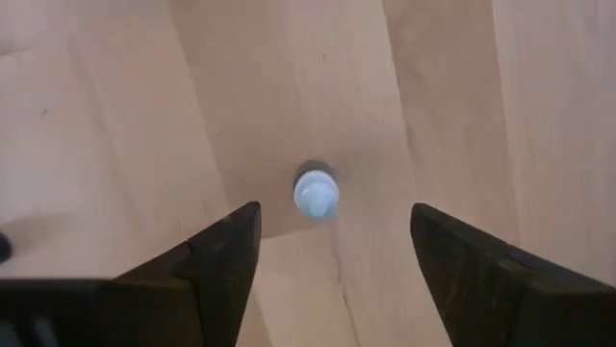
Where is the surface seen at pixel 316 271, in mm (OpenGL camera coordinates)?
(5, -51, -161)

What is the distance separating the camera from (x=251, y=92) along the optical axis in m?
0.145

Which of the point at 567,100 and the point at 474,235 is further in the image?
the point at 567,100

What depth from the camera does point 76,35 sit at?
140mm

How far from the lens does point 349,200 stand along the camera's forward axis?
0.506 ft

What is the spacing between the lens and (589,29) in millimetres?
140

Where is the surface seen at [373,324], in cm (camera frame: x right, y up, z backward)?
(3.6, -8.1, -16.6)

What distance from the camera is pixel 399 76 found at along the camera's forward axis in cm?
14.4

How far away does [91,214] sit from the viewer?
0.155 m

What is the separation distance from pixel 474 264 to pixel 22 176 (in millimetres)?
197

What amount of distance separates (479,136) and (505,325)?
106 millimetres

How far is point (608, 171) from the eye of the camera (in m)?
0.151

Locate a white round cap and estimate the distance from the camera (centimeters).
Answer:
[315, 194], 11.9 centimeters

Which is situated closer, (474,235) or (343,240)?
(474,235)

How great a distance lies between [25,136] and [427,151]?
0.193 m

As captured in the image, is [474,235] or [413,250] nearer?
[474,235]

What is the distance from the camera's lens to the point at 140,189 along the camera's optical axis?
0.153 meters

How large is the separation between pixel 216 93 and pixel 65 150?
0.259ft
